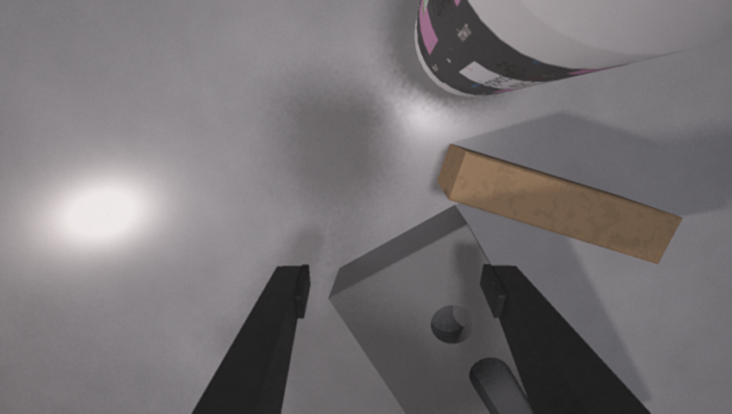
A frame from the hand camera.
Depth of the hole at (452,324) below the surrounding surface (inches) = 0.4
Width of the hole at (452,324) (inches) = 0.7
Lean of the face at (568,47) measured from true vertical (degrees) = 0
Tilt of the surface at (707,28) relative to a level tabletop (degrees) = 67
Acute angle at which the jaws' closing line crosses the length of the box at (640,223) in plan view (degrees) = 17
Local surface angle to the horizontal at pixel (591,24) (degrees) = 67
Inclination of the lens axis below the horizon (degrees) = 76
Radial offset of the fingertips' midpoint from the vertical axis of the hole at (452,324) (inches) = 1.8
